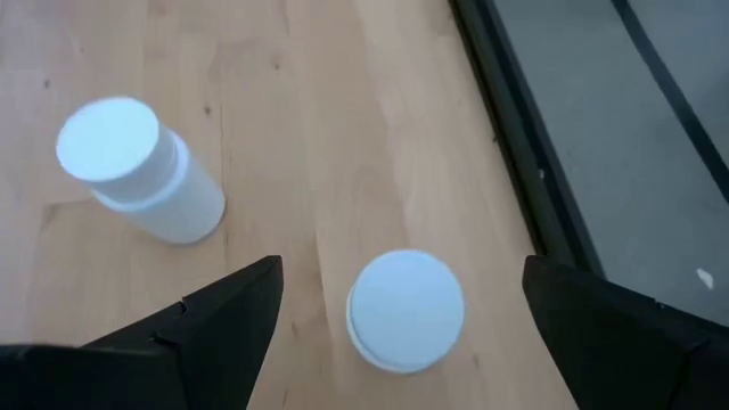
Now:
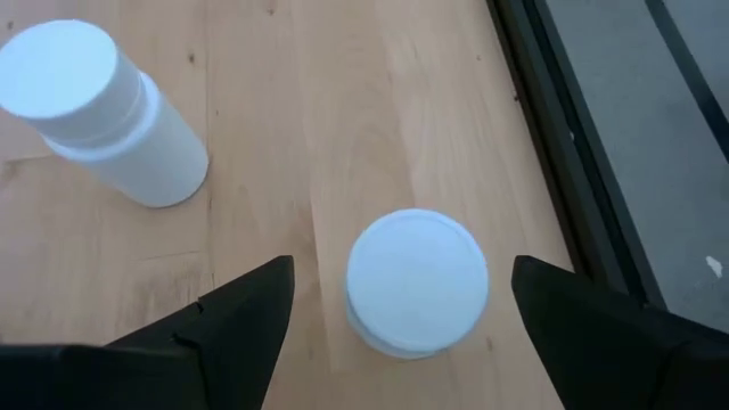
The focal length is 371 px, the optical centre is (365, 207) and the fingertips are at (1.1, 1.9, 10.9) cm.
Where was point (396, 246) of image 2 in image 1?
[391, 280]
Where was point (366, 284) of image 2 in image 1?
[366, 311]
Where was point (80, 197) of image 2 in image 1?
[111, 235]
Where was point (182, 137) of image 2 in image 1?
[204, 186]
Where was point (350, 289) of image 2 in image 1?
[353, 316]
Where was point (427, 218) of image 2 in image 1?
[418, 256]
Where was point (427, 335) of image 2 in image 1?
[416, 352]
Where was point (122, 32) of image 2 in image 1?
[146, 89]
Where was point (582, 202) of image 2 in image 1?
[552, 232]
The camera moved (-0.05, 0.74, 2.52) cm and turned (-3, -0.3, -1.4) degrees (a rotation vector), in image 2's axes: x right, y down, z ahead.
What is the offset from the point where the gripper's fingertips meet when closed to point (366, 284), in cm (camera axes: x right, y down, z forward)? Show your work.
Same point in image 1: (366, 311)
Lens distortion: small
Without the rotation = (366, 311) rotated by (3, 0.3, 1.4) degrees = (366, 290)
Shift in y = 290 - 284 = 6 px, too small to triangulate
Depth ≈ 10.4 cm
Right of the camera = (x - centre x) · depth / focal length = (366 - 365) · 10.4 / 371 = 0.0 cm
Down from the camera = (y - centre y) · depth / focal length = (284 - 207) · 10.4 / 371 = 2.2 cm
From the fingertips = (right, down, depth) - fingertips = (0.0, 2.2, 10.4) - (1.1, 1.9, 10.9) = (-1.1, 0.3, -0.5) cm
If I closed now, would that point be between the fingertips? yes
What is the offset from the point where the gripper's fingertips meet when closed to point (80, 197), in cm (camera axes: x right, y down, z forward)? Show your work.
Same point in image 1: (111, 235)
Lens distortion: small
Without the rotation = (111, 235) rotated by (3, 0.3, 1.4) degrees = (114, 209)
Shift in x = 114 - 80 = 34 px
Pixels from centre = 114 - 365 = -251 px
Depth = (focal length · move right - pixels from centre · move ahead) / shift = (371 · (-0.05) - (-251) · 2.52) / 34 = (-18.55 - (-632.52)) / 34 = 613.97 / 34 = 18.1 cm
Right of the camera ≈ -14.1 cm
Down from the camera ≈ -0.5 cm
From the fingertips = (right, down, depth) - fingertips = (-14.1, -0.5, 18.1) - (1.1, 1.9, 10.9) = (-15.2, -2.4, 7.2) cm
If I closed now, would that point be between the fingertips? no
